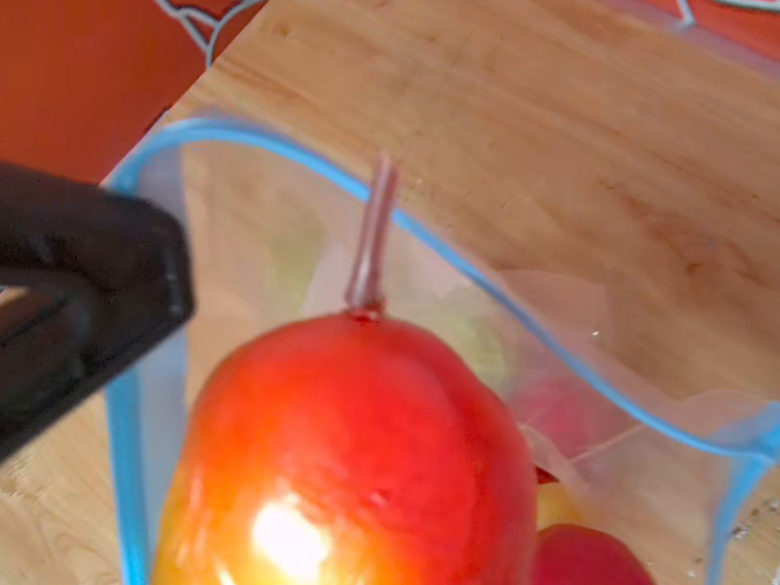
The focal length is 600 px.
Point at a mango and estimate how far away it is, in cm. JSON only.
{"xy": [339, 575], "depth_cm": 6.6}
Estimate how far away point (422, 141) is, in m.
0.46
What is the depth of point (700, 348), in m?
0.38
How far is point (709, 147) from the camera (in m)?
0.42
